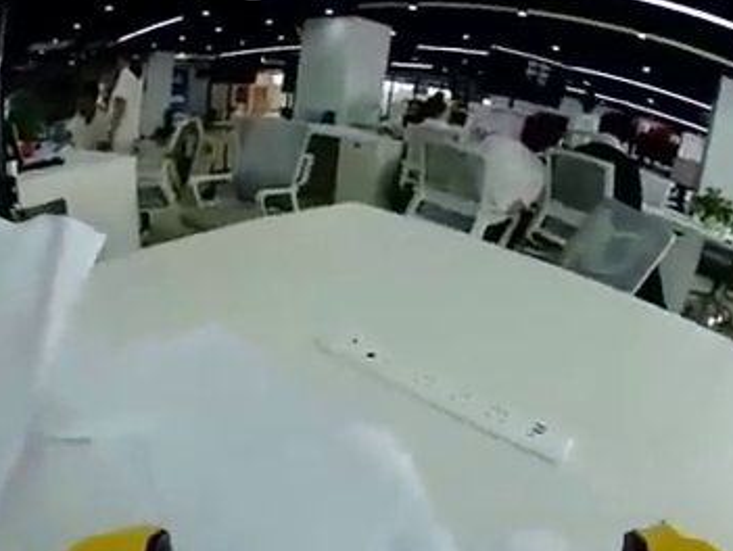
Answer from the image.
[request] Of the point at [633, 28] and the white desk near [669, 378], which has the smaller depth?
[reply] The white desk near [669, 378].
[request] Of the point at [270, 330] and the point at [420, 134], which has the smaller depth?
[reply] The point at [270, 330].
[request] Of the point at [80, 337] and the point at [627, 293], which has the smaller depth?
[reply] The point at [80, 337].
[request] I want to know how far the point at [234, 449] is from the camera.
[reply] 13.1in.
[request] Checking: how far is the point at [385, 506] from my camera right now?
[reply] 11.5in.
